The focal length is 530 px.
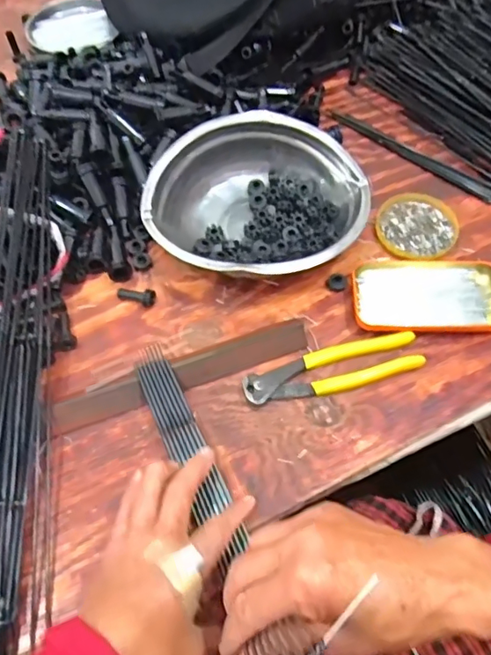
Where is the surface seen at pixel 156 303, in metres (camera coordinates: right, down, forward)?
(-0.090, -0.024, 0.530)

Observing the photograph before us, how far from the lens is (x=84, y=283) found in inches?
21.40

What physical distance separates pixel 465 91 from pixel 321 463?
48.8 cm

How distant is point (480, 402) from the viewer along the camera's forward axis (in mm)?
492

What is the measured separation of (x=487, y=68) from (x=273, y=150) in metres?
0.286

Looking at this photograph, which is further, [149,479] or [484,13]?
[484,13]

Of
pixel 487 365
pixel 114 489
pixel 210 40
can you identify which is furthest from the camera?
pixel 210 40

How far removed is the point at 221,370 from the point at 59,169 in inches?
10.79

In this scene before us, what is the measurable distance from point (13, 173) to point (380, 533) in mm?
482

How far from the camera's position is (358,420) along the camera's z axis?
467 millimetres

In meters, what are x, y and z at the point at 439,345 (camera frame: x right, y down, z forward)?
(0.183, 0.017, 0.496)

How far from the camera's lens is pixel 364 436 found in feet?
1.506

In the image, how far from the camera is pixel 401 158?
2.053 ft

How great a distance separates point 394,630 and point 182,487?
17.1cm

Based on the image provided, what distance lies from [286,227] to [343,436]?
0.751 ft

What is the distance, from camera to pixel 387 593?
0.282 metres

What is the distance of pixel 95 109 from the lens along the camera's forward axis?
0.599 meters

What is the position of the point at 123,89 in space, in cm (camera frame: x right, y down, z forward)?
(-14.3, -27.9, 61.7)

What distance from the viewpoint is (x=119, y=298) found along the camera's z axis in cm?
53.5

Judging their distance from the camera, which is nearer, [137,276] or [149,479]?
[149,479]

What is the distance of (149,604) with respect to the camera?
0.318m

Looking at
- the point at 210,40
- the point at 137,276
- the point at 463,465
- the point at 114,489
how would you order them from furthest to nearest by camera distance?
the point at 463,465, the point at 210,40, the point at 137,276, the point at 114,489
